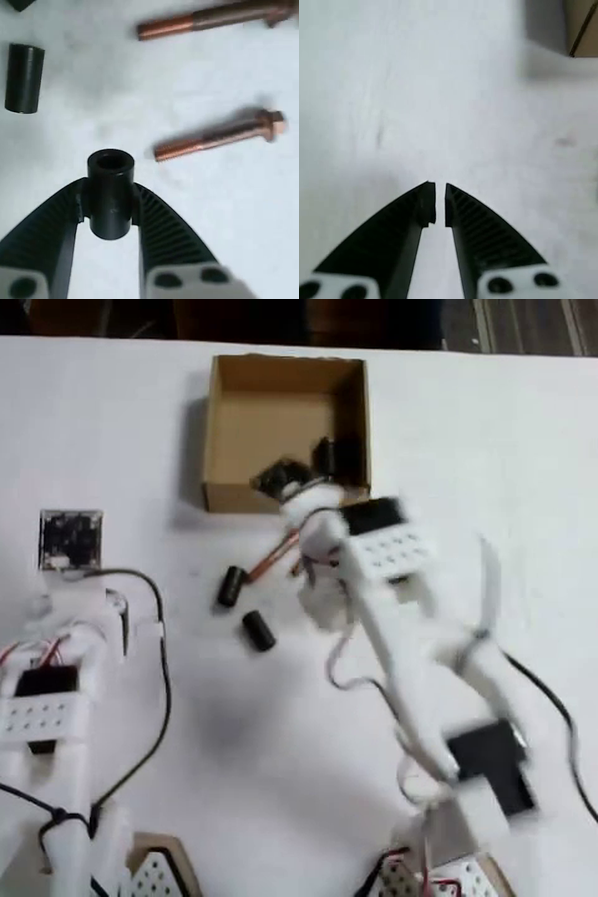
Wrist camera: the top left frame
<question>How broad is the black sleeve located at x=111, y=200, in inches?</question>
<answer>0.8 inches</answer>
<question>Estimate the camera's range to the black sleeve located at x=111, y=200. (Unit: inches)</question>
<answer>4.6 inches</answer>
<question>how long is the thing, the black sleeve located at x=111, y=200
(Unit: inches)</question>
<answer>1.6 inches</answer>
